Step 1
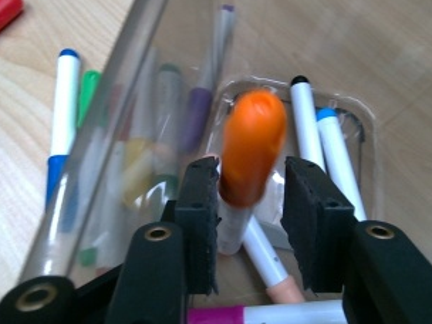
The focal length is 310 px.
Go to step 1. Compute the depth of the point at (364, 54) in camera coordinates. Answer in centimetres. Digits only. 25.8
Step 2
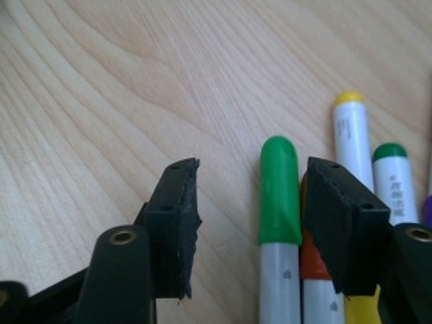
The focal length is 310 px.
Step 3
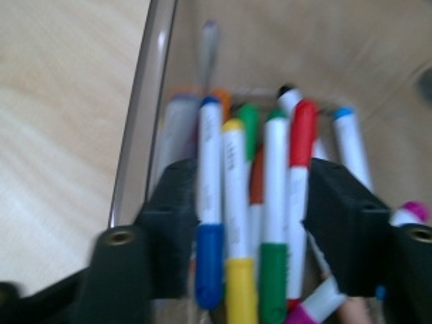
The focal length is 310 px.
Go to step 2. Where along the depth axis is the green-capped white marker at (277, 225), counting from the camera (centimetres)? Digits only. 11.7
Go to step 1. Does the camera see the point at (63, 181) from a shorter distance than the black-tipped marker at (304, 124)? Yes
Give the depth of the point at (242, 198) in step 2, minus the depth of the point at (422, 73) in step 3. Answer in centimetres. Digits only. -13.3
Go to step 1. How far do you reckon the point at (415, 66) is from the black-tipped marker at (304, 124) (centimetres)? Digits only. 13.0
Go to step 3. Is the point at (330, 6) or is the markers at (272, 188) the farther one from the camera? point at (330, 6)
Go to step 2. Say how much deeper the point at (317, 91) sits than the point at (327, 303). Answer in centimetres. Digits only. 5.5
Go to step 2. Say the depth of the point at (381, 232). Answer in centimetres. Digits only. 6.8
